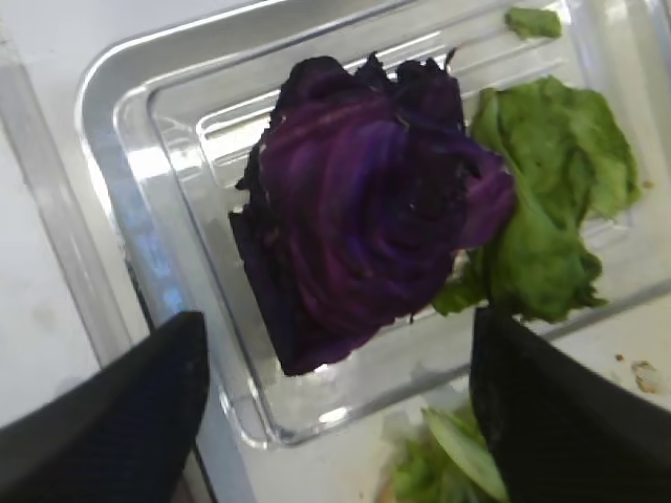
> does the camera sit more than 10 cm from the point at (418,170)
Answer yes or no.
yes
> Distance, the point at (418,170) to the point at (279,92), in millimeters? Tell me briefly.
The real-world distance between the point at (418,170) and the point at (279,92) is approximately 80 mm.
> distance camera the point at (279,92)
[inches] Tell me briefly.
The z-distance from the camera to the point at (279,92) is 9.1 in.
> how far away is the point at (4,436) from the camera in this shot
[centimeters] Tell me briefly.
Measured from the camera, the point at (4,436) is 6.9 cm away.
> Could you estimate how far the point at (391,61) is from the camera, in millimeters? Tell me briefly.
In camera coordinates, the point at (391,61) has a depth of 233 mm.
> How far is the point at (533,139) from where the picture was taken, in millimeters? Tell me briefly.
Measured from the camera, the point at (533,139) is 231 mm away.
